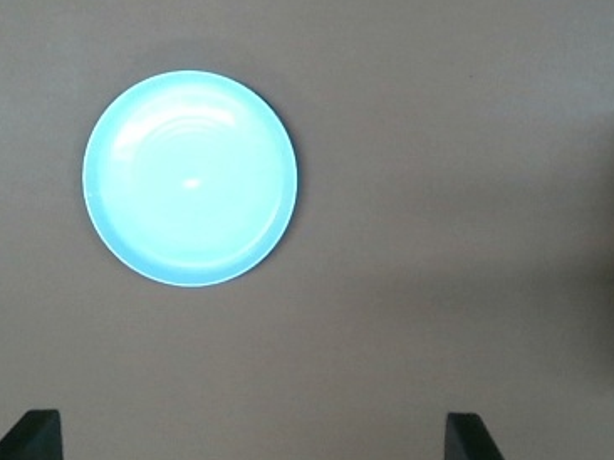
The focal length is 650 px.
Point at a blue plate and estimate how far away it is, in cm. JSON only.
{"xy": [190, 178], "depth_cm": 57.0}
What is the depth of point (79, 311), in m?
0.592
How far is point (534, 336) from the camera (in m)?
0.580
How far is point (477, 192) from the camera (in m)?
0.570
